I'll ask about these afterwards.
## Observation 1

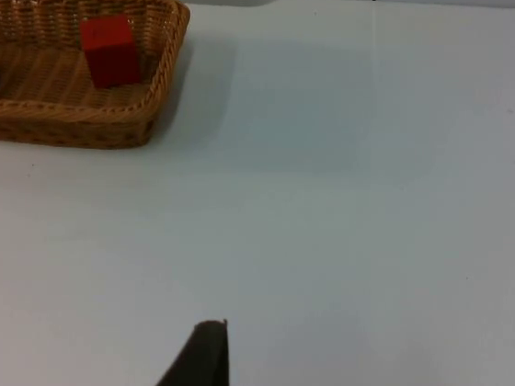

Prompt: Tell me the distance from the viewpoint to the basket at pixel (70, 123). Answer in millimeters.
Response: around 491 mm

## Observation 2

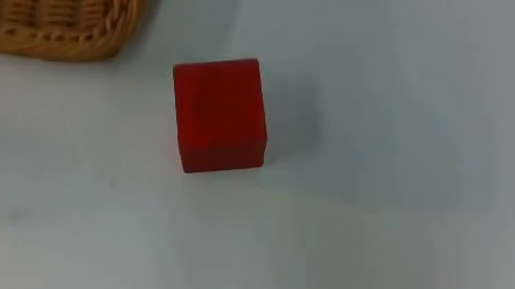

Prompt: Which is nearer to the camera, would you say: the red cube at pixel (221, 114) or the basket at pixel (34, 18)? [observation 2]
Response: the red cube

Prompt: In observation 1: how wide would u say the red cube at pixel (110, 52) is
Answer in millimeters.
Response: around 51 mm

